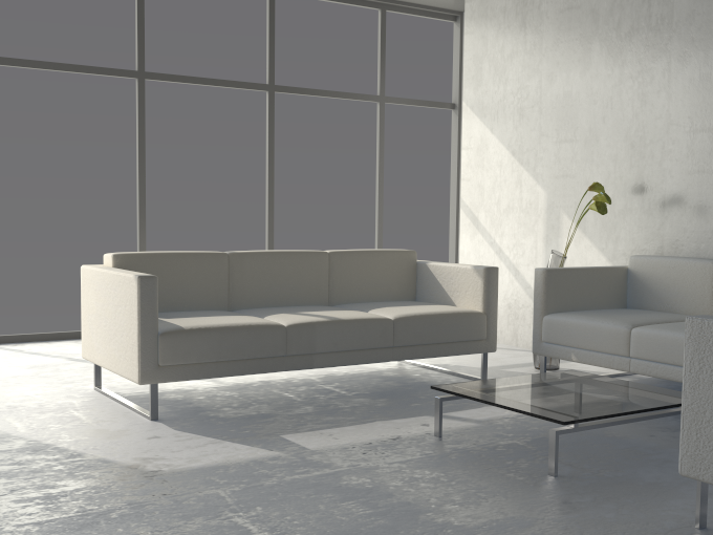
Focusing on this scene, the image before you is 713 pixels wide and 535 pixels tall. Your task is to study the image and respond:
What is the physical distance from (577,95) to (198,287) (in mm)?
2571

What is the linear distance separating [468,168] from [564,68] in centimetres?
107

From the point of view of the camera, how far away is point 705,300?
4.49 m

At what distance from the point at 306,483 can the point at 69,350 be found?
3148mm

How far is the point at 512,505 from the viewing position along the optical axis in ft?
8.91

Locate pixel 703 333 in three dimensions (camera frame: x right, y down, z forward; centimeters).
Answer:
(91, 17, 240)

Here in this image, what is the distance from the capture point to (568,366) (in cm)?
524

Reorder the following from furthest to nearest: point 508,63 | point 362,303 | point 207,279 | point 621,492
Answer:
point 508,63
point 362,303
point 207,279
point 621,492

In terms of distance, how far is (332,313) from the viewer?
14.4ft

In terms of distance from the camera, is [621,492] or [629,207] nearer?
[621,492]

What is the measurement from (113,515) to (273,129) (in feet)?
14.9

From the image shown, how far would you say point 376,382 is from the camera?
4701 mm

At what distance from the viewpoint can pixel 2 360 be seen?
208 inches

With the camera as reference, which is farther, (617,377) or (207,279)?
(617,377)

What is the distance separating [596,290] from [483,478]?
2.07 meters

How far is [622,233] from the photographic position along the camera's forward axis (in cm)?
524

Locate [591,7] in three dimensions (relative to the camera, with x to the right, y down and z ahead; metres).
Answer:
(1.38, -1.51, 5.41)

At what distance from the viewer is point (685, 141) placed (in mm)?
4862

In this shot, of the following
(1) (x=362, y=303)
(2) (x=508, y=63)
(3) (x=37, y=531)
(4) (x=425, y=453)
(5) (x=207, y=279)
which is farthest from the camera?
(2) (x=508, y=63)

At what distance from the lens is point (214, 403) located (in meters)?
4.16

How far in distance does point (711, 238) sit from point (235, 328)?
250cm

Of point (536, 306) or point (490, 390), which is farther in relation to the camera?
point (536, 306)

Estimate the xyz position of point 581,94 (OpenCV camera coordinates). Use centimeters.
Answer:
(134, -102, 549)
